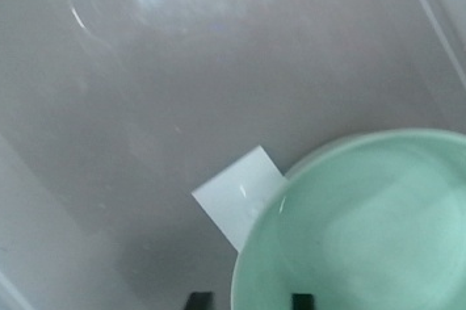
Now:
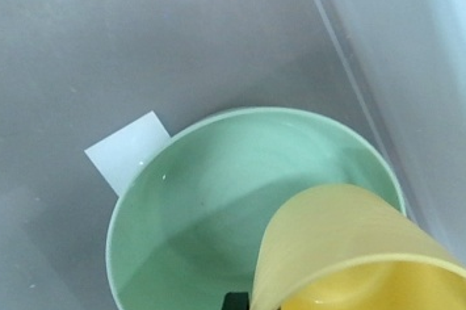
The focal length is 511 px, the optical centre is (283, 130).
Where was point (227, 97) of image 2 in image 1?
[339, 124]
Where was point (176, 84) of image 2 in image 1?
[284, 115]
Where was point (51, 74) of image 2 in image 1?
[156, 115]
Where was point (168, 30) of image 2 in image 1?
[273, 58]
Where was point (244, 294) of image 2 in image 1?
on the gripper
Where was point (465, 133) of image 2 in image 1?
out of view
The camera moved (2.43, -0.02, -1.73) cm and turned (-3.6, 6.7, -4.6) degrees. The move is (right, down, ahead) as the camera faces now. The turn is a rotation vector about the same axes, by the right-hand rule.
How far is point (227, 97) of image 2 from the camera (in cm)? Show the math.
Match in image 1: (339, 124)
Lens distortion: small
Without the rotation = (339, 124) rotated by (3.6, -6.7, 4.6) degrees = (281, 94)
Shift in x = 281 - 227 = 54 px
Pixels from centre = 281 - 283 = -2 px
Depth = (focal length * move right - pixels from centre * move ahead) / shift = (511 * 2.43 - (-2) * (-1.73)) / 54 = (1241.73 - 3.46) / 54 = 1238.27 / 54 = 22.9 cm
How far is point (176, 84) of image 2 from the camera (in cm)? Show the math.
Match in image 1: (284, 115)
Lens distortion: small
Without the rotation = (284, 115) rotated by (3.6, -6.7, 4.6) degrees = (226, 80)
Shift in x = 226 - 176 = 50 px
Pixels from centre = 226 - 283 = -57 px
Depth = (focal length * move right - pixels from centre * move ahead) / shift = (511 * 2.43 - (-57) * (-1.73)) / 50 = (1241.73 - 98.61) / 50 = 1143.12 / 50 = 22.9 cm
